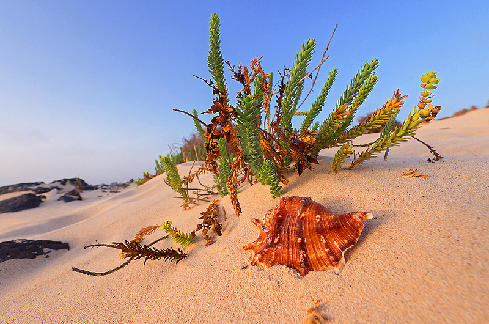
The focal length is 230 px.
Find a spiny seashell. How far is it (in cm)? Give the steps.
Position in the image: (305, 236)
Edge pixels: (244, 247), (372, 217)
Apparent span = sqrt((372 - 244)^2 + (247 - 217)^2) = 131 px
Real span ≈ 9.2 cm
Depth = focal length * real span / apparent span = 230 * 9.2 / 131 = 16.2 cm
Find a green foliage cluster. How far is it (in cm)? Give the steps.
Position in the image: (280, 132)
Edge pixels: (196, 126), (440, 108)
Apparent span = sqrt((440 - 196)^2 + (126 - 108)^2) = 245 px
Real span ≈ 22.8 cm
Depth = focal length * real span / apparent span = 230 * 22.8 / 245 = 21.4 cm
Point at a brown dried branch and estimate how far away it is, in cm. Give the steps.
Position in the image: (114, 269)
Edge pixels: (75, 271), (167, 237)
Apparent span = sqrt((167 - 75)^2 + (271 - 237)^2) = 98 px
Real span ≈ 7.0 cm
Depth = focal length * real span / apparent span = 230 * 7.0 / 98 = 16.4 cm
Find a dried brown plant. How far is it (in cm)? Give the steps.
Position in the image: (209, 222)
Edge pixels: (205, 244), (214, 199)
Apparent span = sqrt((214 - 205)^2 + (244 - 199)^2) = 46 px
Real span ≈ 4.6 cm
Depth = focal length * real span / apparent span = 230 * 4.6 / 46 = 23.0 cm
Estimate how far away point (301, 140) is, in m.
0.218
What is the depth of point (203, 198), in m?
0.316
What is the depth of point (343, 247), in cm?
15.1
